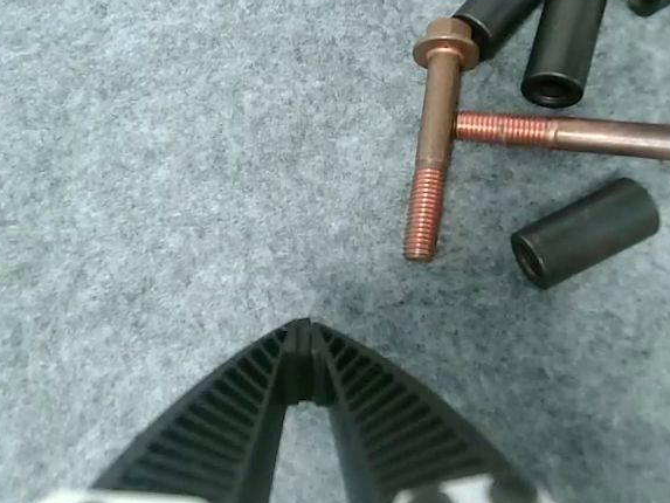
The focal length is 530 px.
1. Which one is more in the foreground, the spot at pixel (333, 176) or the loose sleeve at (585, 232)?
The closer one is the loose sleeve at (585, 232).
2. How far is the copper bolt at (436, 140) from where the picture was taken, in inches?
6.2 in from the camera.
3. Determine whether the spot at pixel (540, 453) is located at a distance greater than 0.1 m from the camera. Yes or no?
Yes
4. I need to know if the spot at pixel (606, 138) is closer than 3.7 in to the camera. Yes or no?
No
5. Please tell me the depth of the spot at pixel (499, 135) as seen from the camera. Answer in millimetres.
Somewhere near 158 mm.
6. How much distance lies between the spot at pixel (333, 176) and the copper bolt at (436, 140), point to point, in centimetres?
Around 3.5 cm.
